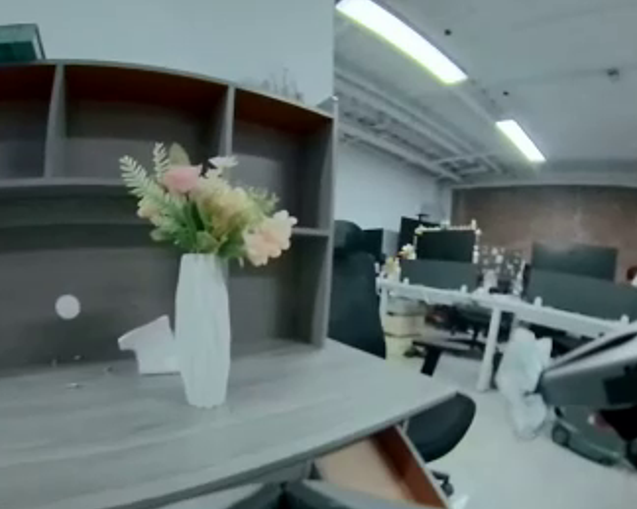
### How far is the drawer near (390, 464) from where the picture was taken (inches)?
Roughly 17.4in from the viewpoint.

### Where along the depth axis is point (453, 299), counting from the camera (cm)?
The camera is 246.8cm from point (453, 299).

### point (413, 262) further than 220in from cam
No.

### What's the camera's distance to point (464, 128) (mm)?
Looks like 3907mm.

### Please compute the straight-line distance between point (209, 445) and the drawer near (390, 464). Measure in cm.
Straight line: 35.3cm.

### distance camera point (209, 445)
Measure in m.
Looks like 0.265m.

